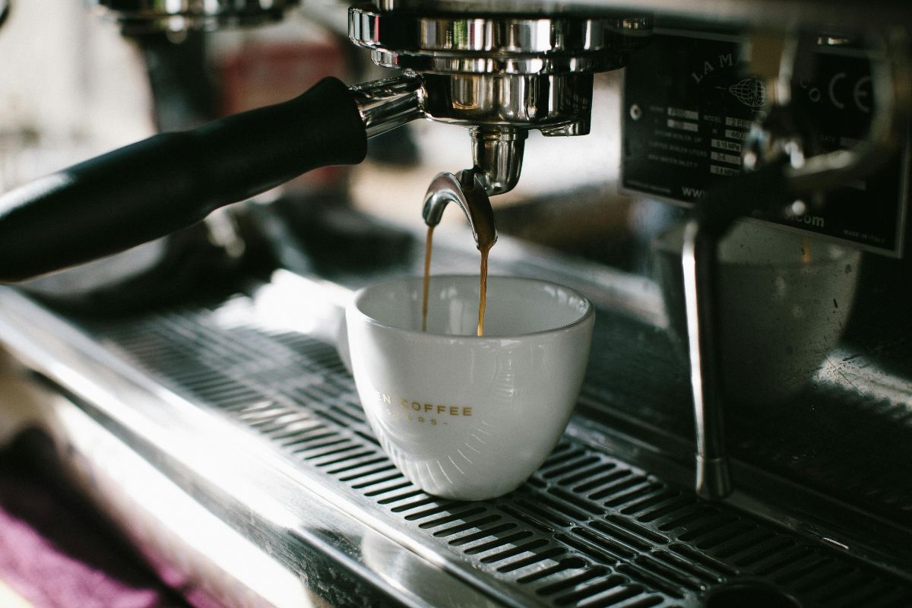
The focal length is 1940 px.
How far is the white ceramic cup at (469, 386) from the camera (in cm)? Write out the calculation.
Endpoints: (348, 358), (589, 358)
Actual size ≈ 8.2 cm
Size in the image = 589 − 348 = 241 px
Distance from the camera = focal length × actual size ÷ size in the image = 1940 × 8.2 ÷ 241 = 66.0 cm
